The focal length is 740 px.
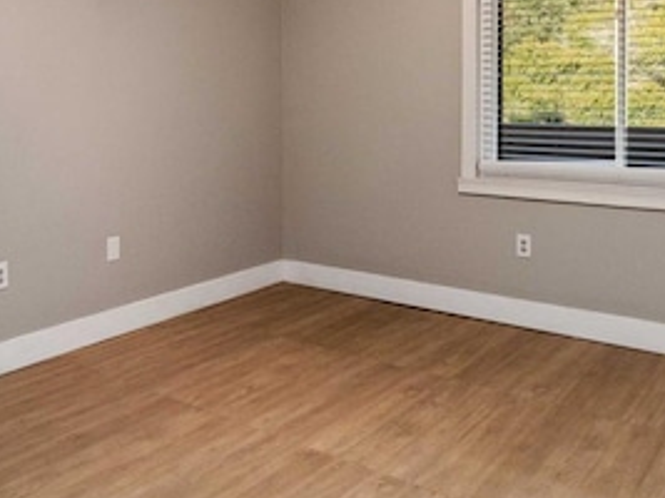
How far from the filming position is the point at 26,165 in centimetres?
348

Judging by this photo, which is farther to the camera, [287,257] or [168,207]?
[287,257]

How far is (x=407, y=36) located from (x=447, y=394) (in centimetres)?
215

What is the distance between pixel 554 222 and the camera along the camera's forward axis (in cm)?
406

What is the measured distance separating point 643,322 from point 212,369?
84.2 inches

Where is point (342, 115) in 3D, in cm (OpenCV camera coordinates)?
(6, -86, 469)

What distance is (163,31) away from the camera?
403 cm

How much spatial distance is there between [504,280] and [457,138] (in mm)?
839

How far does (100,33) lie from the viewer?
3697mm

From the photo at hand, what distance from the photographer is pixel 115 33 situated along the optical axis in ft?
12.4

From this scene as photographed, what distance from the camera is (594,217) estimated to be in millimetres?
3935

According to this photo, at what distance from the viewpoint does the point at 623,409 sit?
10.5ft

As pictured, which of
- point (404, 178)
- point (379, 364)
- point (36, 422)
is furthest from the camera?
point (404, 178)

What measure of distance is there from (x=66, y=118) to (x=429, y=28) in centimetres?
212

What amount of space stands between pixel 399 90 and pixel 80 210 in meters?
1.98

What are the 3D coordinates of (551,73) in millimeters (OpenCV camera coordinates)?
(1202, -976, 4053)

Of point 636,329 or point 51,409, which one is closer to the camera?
point 51,409

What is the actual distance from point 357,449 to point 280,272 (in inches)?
92.8

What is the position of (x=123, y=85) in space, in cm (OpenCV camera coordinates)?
(-113, -88, 387)

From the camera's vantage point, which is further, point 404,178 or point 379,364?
point 404,178

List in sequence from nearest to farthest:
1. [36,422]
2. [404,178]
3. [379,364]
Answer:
[36,422] < [379,364] < [404,178]

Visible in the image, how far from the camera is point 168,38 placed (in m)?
4.07

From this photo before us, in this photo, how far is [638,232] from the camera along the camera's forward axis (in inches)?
150
